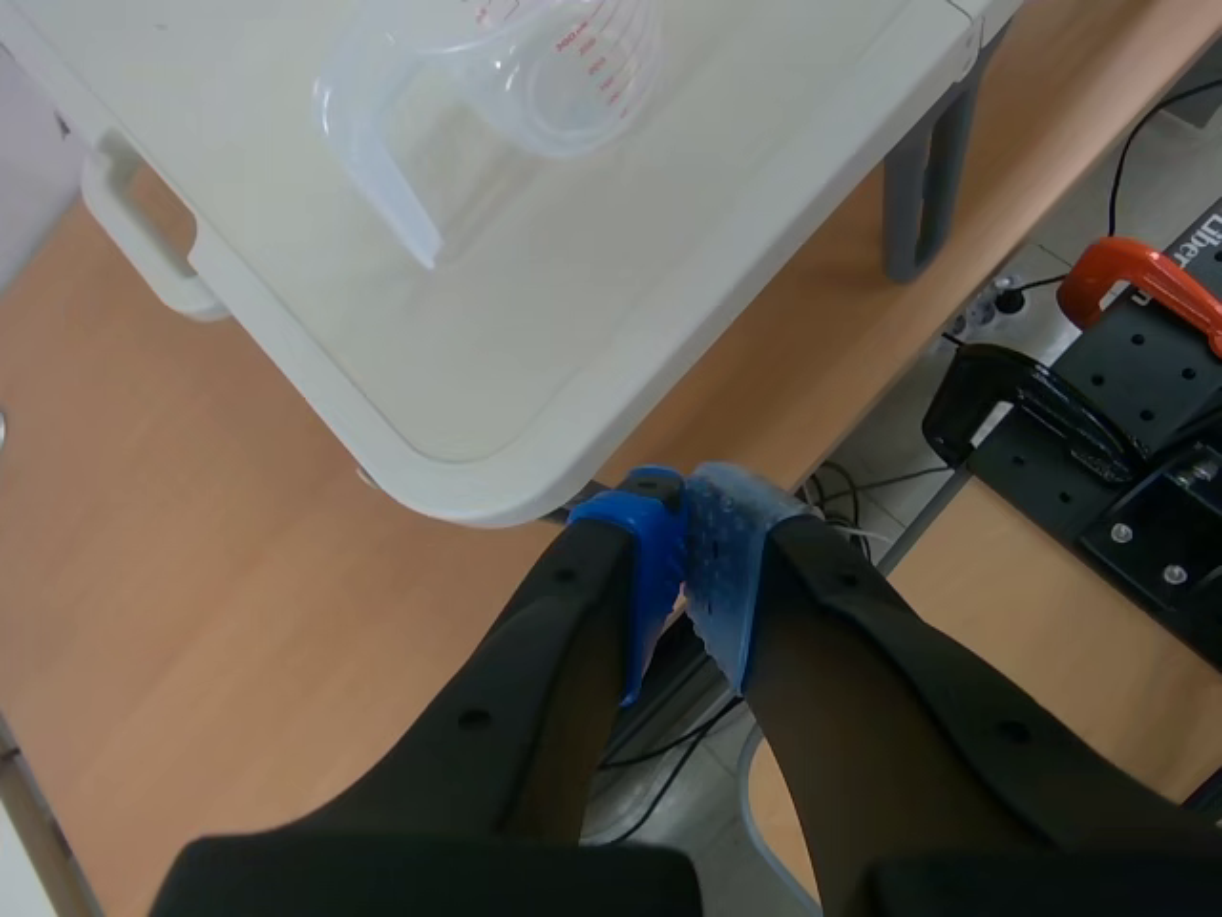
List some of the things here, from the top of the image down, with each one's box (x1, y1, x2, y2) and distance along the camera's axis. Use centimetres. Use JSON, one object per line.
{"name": "white folding tray table", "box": [0, 0, 1022, 525], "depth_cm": 29.3}
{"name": "black metal plate", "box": [968, 201, 1222, 671], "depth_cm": 39.1}
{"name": "orange clamp", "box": [1058, 237, 1222, 357], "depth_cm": 40.9}
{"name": "black metal plate", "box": [1079, 447, 1222, 671], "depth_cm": 37.6}

